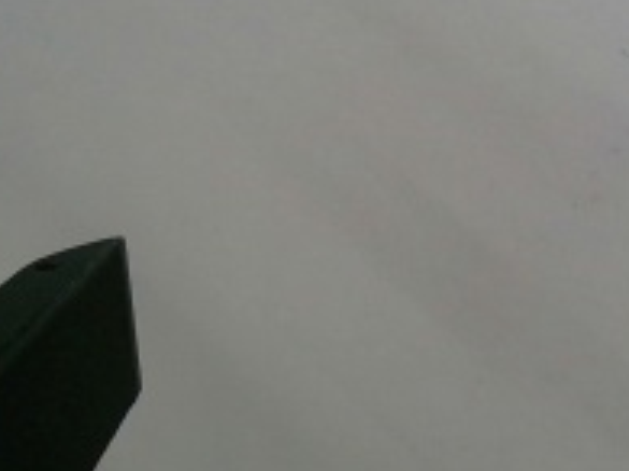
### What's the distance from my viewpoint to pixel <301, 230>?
That's 27.3 cm.

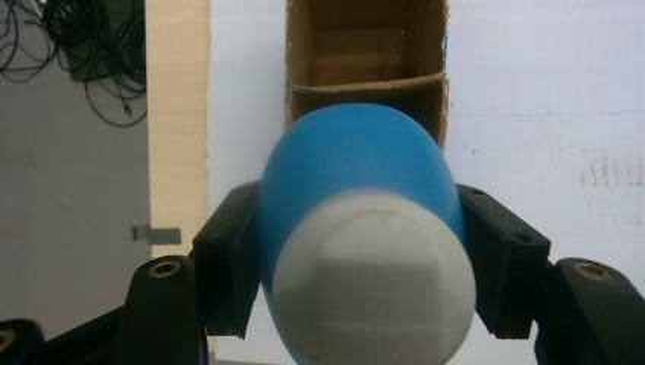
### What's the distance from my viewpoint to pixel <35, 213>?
That's 118.0 cm.

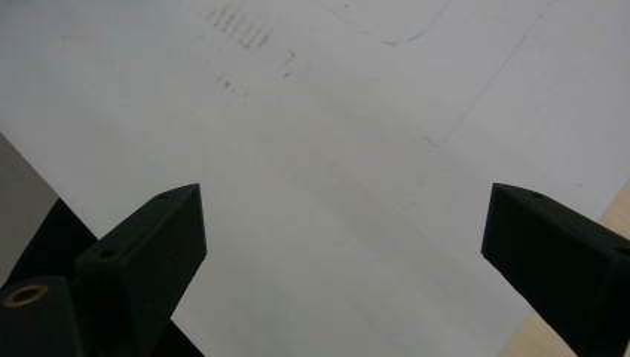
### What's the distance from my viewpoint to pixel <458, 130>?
That's 26.8 cm.

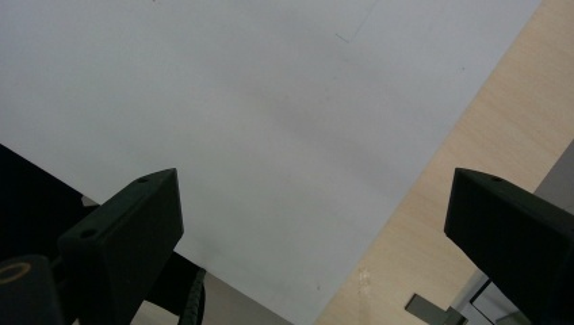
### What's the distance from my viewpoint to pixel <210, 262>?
That's 30.0 cm.

